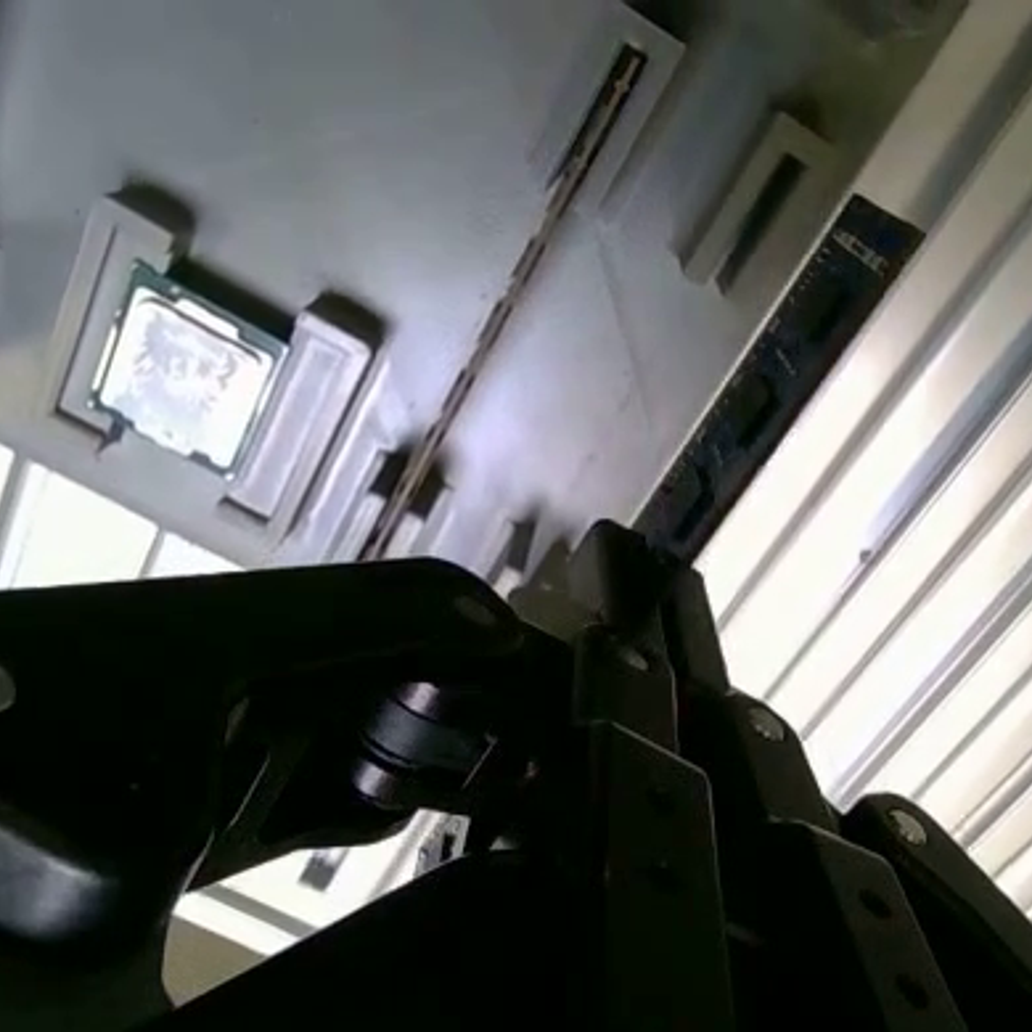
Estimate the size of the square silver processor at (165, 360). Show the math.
Physical size ≈ 3.6 cm
Edges: (113, 335), (262, 409)
Size in pixels = √((262 − 113)² + (409 − 335)²) = 166 px
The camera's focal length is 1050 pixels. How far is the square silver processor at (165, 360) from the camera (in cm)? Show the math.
Depth = focal length × physical size / size in pixels = 1050 × 3.6 / 166 = 22.8 cm
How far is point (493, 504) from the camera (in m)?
0.26
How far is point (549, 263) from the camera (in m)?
0.23
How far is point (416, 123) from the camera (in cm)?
21.8
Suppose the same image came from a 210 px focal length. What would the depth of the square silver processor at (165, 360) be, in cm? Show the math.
Depth = focal length × physical size / size in pixels = 210 × 3.6 / 166 = 4.6 cm
